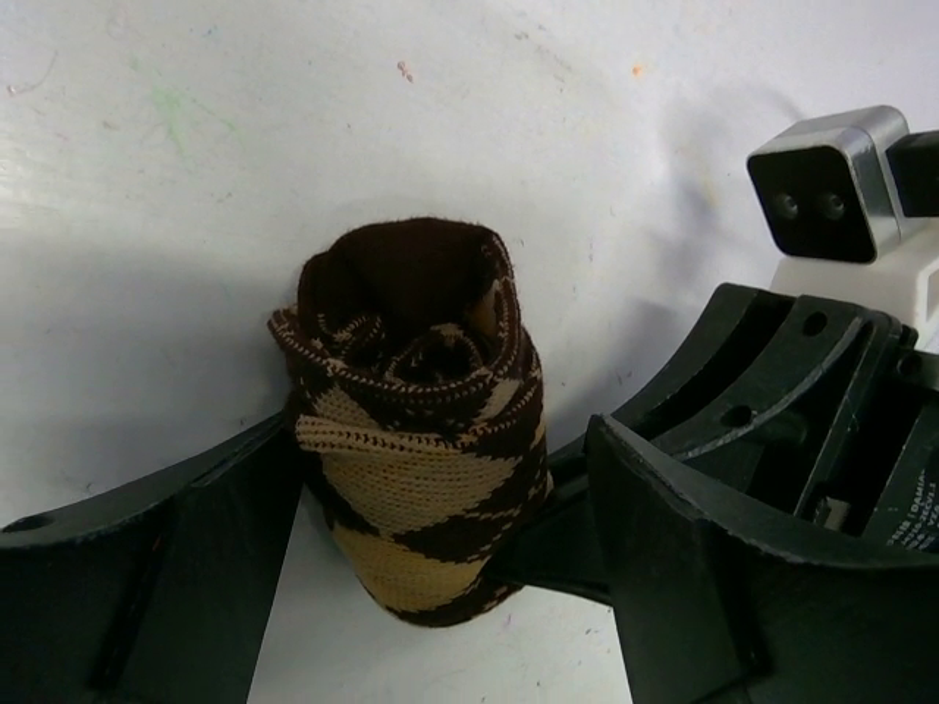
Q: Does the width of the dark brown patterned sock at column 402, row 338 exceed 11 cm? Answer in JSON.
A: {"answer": false}
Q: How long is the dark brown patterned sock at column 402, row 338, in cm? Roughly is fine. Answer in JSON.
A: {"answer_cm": 11}
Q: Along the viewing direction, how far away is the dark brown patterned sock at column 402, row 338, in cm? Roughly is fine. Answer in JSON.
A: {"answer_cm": 14}
